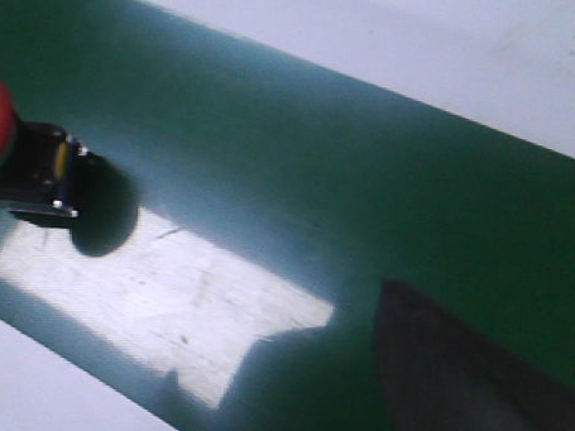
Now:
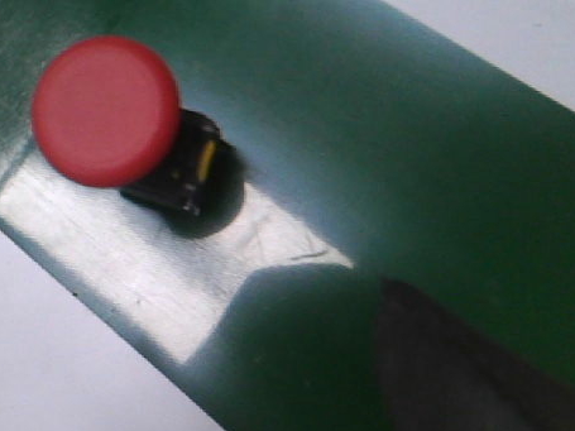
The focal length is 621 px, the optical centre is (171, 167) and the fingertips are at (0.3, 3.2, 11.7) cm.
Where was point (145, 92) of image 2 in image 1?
out of view
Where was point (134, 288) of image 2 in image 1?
[30, 290]
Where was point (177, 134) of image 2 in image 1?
[15, 131]
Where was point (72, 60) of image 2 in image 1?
out of view
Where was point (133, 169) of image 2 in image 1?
out of view
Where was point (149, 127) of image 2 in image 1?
out of view
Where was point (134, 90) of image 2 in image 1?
out of view
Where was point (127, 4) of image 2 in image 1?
out of view
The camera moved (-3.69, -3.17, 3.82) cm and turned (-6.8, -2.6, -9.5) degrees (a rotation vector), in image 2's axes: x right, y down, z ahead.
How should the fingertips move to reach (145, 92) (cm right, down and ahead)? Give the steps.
Same point in image 1: out of view, so can't triangulate
Estimated depth ≈ 11.5 cm
Right of the camera = (x - centre x) * depth / focal length = (145 - 171) * 11.5 / 621 = -0.5 cm
Down from the camera = (y - centre y) * depth / focal length = (92 - 167) * 11.5 / 621 = -1.4 cm
From the fingertips = (right, down, depth) - fingertips = (-0.5, -1.4, 11.5) - (0.3, 3.2, 11.7) = (-0.8, -4.6, -0.2) cm
Between the fingers? no
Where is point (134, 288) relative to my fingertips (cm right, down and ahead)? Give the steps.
Same point in image 1: (30, 290)
Lens distortion: small
With the camera's turn undone = (30, 290) rotated by (6.8, 2.6, 9.5) degrees = (49, 192)
Shift in y = 192 - 288 = -96 px
Pixels from centre = 192 - 167 = 25 px
Depth = (focal length * move down - pixels from centre * move ahead) / shift = (621 * (-3.17) - 25 * 3.82) / (-96) = (-1968.57 - 95.5) / (-96) = -2064.07 / (-96) = 21.5 cm
Right of the camera = (x - centre x) * depth / focal length = (134 - 171) * 21.5 / 621 = -1.3 cm
Down from the camera = (y - centre y) * depth / focal length = (288 - 167) * 21.5 / 621 = 4.2 cm
From the fingertips = (right, down, depth) - fingertips = (-1.3, 4.2, 21.5) - (0.3, 3.2, 11.7) = (-1.6, 1.0, 9.8) cm
Between the fingers? no
